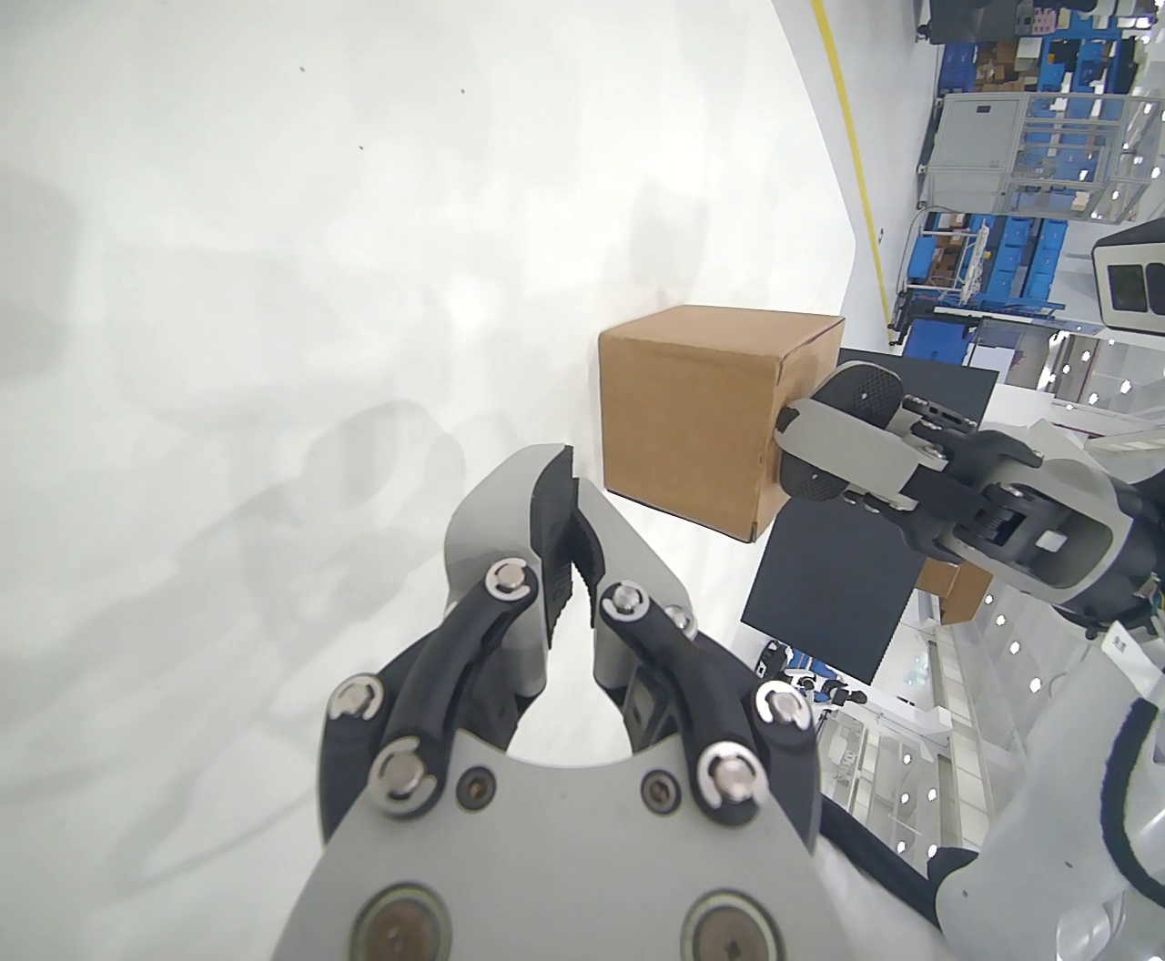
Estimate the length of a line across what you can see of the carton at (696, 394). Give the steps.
True span ≈ 8.0 cm
Edge pixels: (598, 357), (773, 423)
Span in the image = sqrt((773 - 598)^2 + (423 - 357)^2) = 187 px
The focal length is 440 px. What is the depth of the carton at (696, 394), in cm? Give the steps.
Distance from the camera = focal length * true span / span in the image = 440 * 8.0 / 187 = 18.8 cm
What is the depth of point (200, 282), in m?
0.088
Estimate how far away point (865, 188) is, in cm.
294.9
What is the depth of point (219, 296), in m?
0.091
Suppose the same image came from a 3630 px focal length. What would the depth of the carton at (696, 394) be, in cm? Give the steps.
Distance from the camera = focal length * true span / span in the image = 3630 * 8.0 / 187 = 155.3 cm
